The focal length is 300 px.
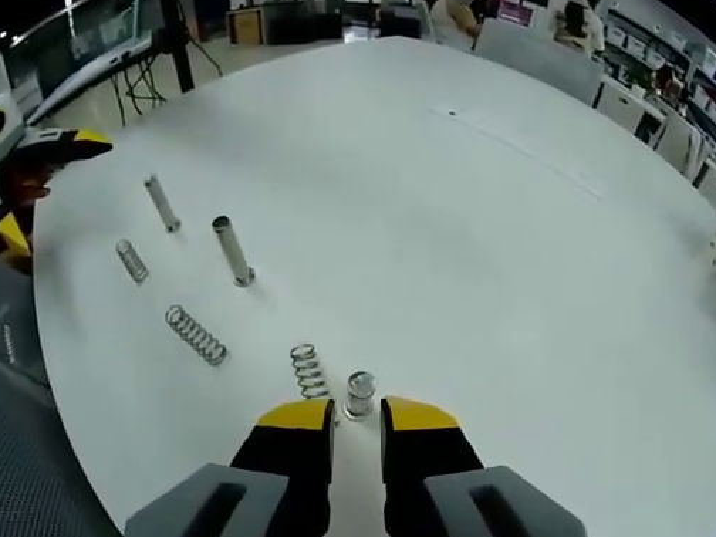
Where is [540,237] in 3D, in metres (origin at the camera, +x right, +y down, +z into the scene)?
(0.173, -0.029, 0.246)

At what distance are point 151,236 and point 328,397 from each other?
0.220 m

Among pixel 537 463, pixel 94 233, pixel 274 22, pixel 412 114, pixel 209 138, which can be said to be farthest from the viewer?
pixel 274 22

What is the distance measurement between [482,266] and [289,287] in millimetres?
147

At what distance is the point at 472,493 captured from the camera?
4.9 cm

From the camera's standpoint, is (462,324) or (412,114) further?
(412,114)

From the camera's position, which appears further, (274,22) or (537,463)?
(274,22)

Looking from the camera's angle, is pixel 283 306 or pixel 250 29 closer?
pixel 283 306

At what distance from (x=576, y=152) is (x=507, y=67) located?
23.43 inches

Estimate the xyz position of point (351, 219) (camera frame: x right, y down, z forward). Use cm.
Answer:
(-0.5, -4.1, 24.9)

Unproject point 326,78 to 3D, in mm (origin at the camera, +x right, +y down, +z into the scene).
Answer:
(-58, -365, 494)

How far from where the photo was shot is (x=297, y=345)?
179mm

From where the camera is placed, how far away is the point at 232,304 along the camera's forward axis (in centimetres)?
19.6

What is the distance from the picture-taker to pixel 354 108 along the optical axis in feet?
1.307

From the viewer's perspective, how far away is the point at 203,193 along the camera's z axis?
0.889 ft

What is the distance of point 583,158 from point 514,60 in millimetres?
664

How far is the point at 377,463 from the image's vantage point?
13.7cm

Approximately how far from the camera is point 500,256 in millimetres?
230

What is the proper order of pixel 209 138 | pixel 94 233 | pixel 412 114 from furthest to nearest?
pixel 412 114
pixel 209 138
pixel 94 233

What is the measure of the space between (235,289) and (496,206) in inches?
9.66

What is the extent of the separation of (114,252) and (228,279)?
0.145 m

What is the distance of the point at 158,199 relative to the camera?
0.210 meters

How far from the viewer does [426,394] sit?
16.3 cm
